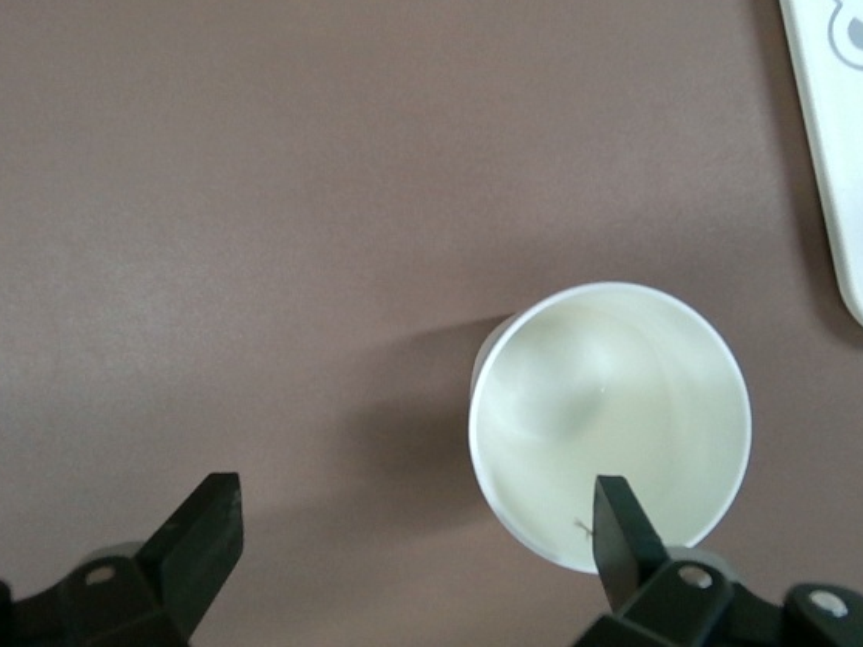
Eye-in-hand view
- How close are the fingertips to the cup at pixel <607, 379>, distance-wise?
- The gap between the jaw tips and the cup at pixel <607, 379> is about 0.107 m.
